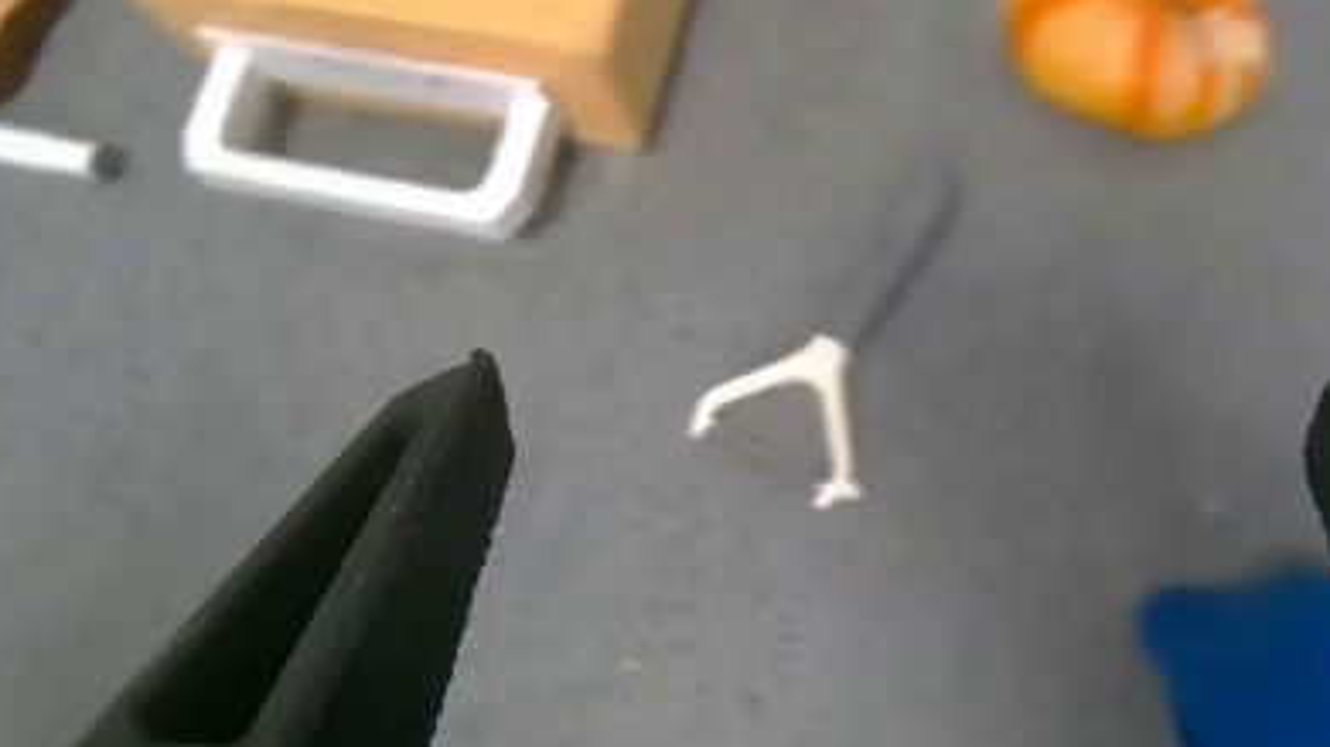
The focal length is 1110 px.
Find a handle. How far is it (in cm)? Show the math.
Pixel: (260, 63)
Edge pixels: (196, 101), (552, 167)
Apparent span = √((552 − 196)² + (167 − 101)²) = 362 px
Actual span ≈ 15.1 cm
Depth = focal length × actual span ÷ apparent span = 1110 × 15.1 ÷ 362 = 46.3 cm
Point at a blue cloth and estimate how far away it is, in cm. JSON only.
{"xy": [1260, 649], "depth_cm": 35.1}
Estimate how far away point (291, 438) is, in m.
0.450
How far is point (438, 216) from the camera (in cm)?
42.7
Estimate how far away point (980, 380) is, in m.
0.432
